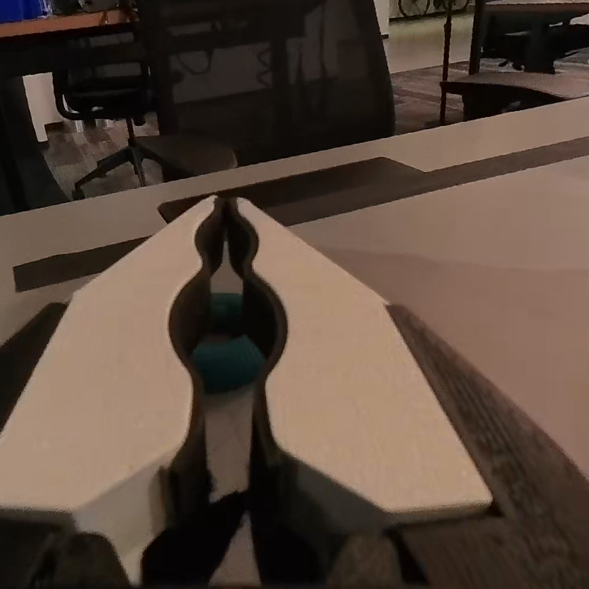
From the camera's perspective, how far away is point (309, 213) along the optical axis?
469 millimetres

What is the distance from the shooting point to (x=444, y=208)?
461 mm

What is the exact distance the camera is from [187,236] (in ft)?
0.369

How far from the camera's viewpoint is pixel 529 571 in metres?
0.064

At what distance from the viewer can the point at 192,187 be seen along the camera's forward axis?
0.548m

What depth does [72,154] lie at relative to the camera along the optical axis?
3.458 meters

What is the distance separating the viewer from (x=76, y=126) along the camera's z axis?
4130mm

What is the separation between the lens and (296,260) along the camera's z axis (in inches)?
4.27

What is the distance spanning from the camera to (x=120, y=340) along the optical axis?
0.281ft
